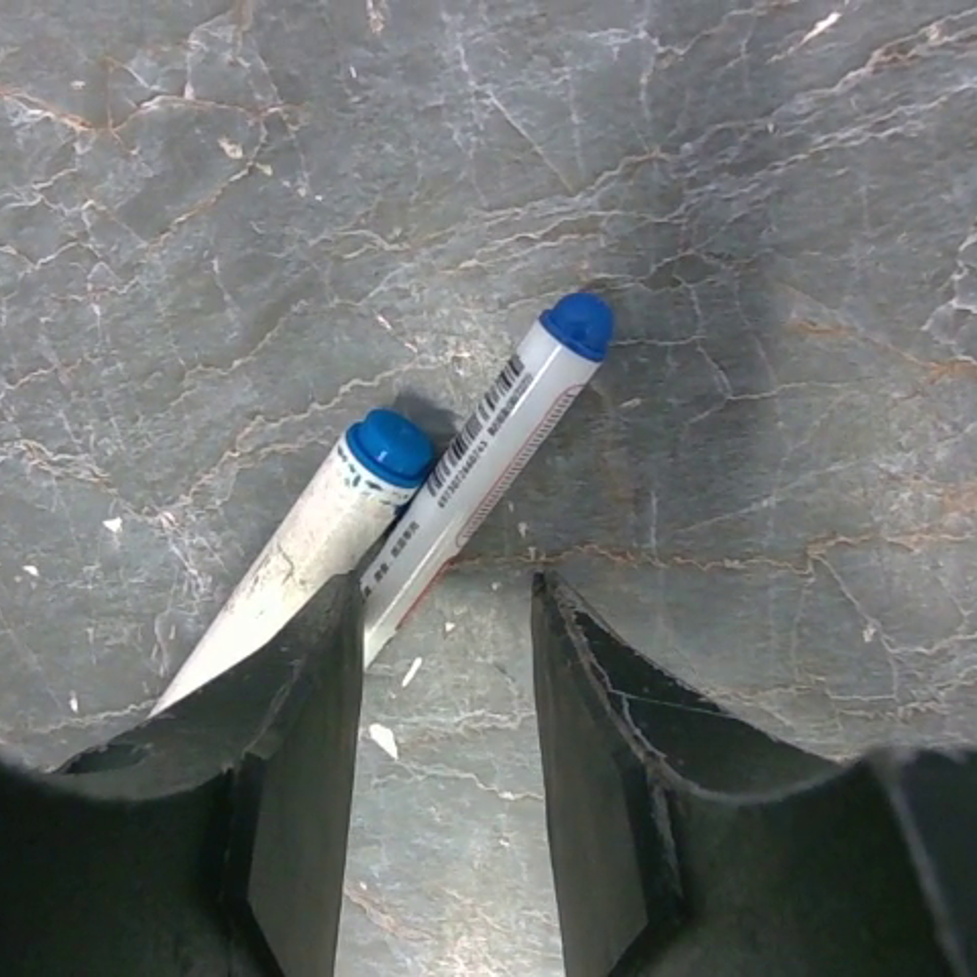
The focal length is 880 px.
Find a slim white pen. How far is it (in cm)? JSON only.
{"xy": [560, 355], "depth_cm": 13.0}
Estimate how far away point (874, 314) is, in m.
0.127
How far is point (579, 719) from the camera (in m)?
0.089
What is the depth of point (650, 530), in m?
0.147
